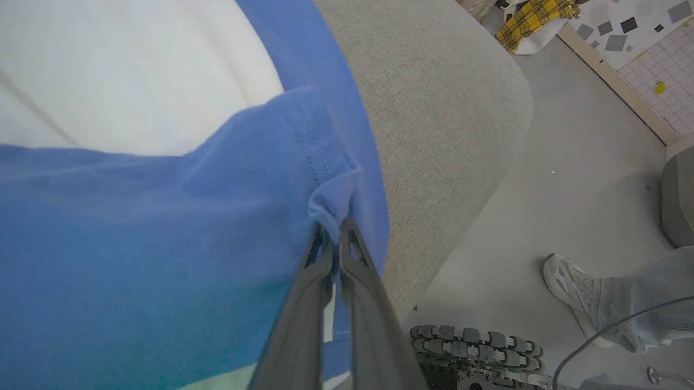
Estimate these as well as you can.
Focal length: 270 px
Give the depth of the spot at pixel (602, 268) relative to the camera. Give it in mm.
983 millimetres or so.
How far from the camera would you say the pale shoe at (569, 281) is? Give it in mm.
I'd estimate 889 millimetres.
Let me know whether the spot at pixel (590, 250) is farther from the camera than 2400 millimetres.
no
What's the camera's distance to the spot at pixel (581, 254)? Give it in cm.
It's roughly 97.8 centimetres from the lens.
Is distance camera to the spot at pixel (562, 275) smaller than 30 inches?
no
